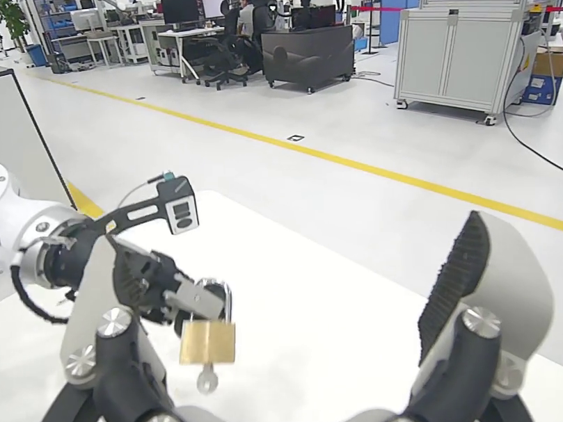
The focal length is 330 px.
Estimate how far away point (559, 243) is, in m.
1.540
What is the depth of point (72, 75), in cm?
589.4
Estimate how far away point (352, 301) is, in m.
0.507
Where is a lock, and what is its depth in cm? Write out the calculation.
Location: (207, 340)
Opposite edges: (181, 336), (234, 336)
Apparent size = 234 - 181 = 53 px
Physical size ~ 4.2 cm
Depth = focal length * physical size / apparent size = 330 * 4.2 / 53 = 26.2 cm
